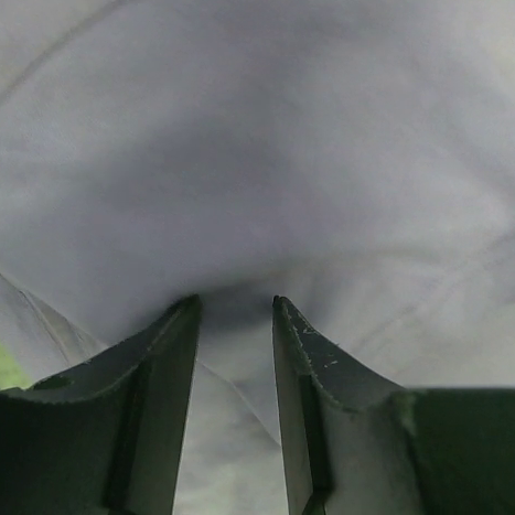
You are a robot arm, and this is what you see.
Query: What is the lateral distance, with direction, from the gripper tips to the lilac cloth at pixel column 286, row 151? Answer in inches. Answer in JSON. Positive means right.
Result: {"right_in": 0.7}
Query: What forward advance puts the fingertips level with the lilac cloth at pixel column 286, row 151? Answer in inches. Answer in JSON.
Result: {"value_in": 1.3}
